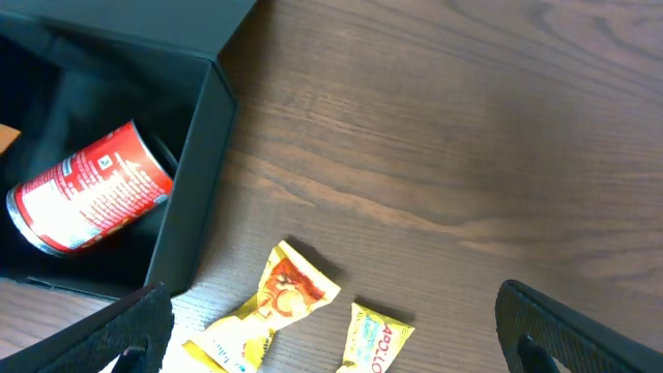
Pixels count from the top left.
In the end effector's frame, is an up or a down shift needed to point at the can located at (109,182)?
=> down
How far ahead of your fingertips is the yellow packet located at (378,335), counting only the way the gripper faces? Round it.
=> 13 cm
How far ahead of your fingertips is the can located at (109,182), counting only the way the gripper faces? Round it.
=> 15 cm
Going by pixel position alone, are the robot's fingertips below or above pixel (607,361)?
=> above
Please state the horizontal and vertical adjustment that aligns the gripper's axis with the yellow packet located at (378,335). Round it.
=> right 4 cm / down 15 cm
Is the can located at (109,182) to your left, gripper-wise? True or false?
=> true
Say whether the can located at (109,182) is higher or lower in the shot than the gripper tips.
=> higher
